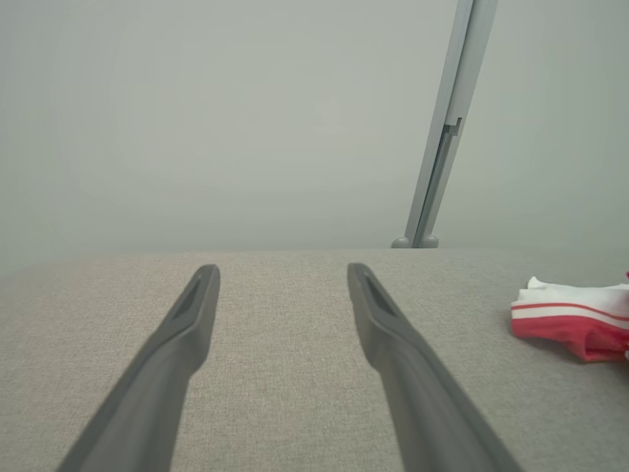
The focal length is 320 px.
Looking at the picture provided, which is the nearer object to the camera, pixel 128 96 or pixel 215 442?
pixel 215 442

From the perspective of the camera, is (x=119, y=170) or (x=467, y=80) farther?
(x=467, y=80)

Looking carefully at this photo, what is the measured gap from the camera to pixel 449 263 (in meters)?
0.418

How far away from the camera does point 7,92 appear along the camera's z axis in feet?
1.618

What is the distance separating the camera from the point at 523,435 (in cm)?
20.5

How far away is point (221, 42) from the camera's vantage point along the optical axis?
1.747 feet

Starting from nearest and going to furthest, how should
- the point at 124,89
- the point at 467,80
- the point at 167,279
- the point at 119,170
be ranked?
1. the point at 167,279
2. the point at 124,89
3. the point at 119,170
4. the point at 467,80

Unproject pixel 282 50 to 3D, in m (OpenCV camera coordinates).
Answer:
(-0.056, -0.317, 0.556)

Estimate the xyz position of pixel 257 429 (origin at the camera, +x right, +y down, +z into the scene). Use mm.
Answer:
(-36, 122, 193)

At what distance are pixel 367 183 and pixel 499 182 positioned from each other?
1.007ft

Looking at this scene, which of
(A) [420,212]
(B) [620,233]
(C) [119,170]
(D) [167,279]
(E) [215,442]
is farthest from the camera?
(B) [620,233]

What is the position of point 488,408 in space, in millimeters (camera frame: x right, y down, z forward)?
(119, 118, 221)

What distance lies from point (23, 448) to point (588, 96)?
99.4 cm

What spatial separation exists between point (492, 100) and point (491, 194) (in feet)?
0.673

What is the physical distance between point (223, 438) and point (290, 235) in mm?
543

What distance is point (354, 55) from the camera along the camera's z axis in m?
0.581

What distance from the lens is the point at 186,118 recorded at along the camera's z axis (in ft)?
1.879

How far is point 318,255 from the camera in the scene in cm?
41.3

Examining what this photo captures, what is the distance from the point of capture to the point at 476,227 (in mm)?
800

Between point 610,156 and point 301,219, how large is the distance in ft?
2.356

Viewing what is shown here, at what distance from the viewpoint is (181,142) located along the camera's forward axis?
1.929 feet

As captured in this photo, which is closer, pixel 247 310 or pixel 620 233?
pixel 247 310

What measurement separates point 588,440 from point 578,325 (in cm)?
8.5
